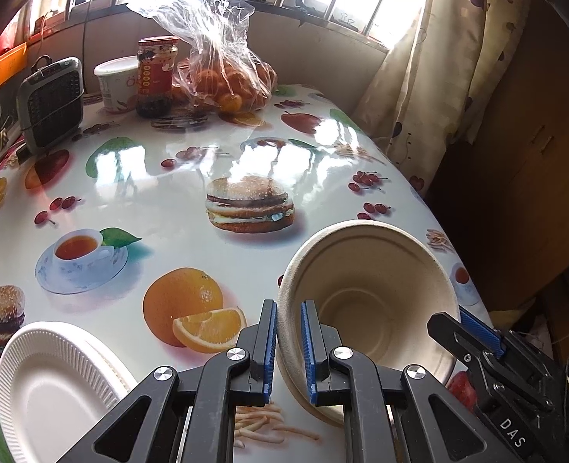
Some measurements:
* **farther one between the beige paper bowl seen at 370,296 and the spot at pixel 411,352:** The beige paper bowl seen at 370,296
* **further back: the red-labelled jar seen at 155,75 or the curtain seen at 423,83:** The curtain
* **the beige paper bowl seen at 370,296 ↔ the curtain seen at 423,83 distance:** 531 millimetres
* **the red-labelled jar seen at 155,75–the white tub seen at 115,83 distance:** 86 millimetres
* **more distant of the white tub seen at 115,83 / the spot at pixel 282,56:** The spot at pixel 282,56
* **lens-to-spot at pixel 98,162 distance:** 227 millimetres
